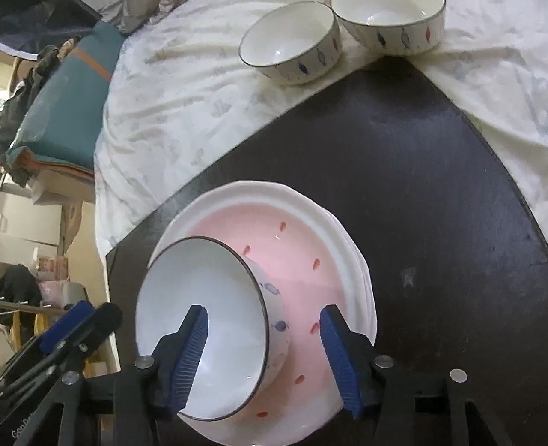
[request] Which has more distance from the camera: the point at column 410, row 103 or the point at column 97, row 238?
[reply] the point at column 97, row 238
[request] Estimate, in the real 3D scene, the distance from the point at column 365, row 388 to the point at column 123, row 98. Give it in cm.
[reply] about 67.1 centimeters
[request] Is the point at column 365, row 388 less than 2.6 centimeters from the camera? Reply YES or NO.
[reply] NO
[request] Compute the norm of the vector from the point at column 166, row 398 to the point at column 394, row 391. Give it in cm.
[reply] about 6.6 centimeters
